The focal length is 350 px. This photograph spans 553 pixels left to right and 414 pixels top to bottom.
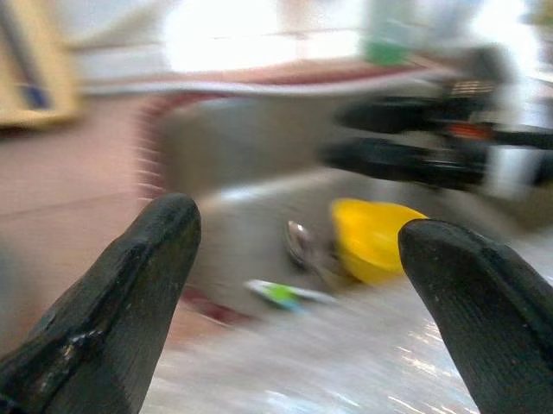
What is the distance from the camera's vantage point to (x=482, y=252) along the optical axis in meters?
0.074

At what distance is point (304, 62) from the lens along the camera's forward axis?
0.492 m

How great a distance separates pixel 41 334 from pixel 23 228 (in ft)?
0.664

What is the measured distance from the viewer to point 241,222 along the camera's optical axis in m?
0.447

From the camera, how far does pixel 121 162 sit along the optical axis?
277mm

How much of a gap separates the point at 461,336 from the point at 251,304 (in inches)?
11.64

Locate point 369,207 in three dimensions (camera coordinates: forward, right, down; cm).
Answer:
(40.1, 10.4, 0.2)

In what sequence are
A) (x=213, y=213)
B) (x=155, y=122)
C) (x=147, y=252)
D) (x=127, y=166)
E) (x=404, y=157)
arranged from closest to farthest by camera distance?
1. (x=147, y=252)
2. (x=404, y=157)
3. (x=127, y=166)
4. (x=155, y=122)
5. (x=213, y=213)

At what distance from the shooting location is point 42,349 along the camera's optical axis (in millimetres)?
53

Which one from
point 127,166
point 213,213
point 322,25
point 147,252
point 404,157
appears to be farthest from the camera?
point 322,25

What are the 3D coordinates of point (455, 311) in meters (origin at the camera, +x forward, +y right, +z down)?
(0.079, 0.041, 0.024)

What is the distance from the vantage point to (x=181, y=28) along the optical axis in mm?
432

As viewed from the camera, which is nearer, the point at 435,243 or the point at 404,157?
the point at 435,243

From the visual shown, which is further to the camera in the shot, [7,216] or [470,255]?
[7,216]

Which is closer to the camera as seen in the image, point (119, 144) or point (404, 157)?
point (404, 157)

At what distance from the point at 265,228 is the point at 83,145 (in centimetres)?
22.5

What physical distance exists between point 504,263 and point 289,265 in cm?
33.4

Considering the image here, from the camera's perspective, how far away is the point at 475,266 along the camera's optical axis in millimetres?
73

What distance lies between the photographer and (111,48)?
413mm

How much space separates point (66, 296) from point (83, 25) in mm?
434

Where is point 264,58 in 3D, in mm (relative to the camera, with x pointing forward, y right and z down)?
(489, -20, -209)

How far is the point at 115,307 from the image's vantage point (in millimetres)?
60

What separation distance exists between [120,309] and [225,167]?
15.68 inches
